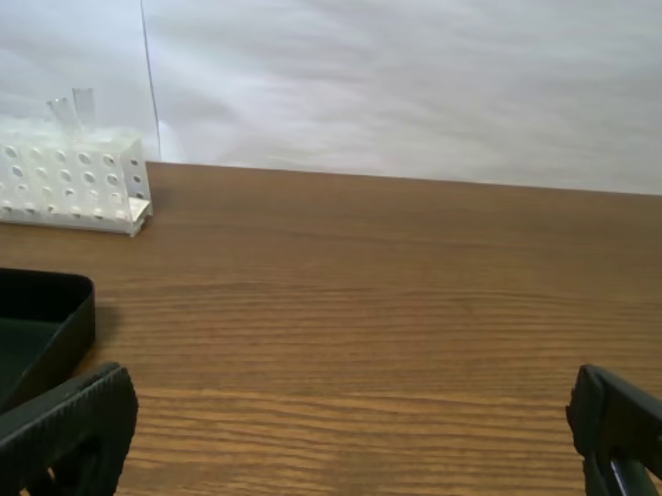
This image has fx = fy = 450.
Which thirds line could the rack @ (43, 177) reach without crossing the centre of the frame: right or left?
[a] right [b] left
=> [b] left
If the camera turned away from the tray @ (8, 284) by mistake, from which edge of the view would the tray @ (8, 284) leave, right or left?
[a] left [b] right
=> [a] left
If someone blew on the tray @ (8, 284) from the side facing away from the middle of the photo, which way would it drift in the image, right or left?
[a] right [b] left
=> [a] right
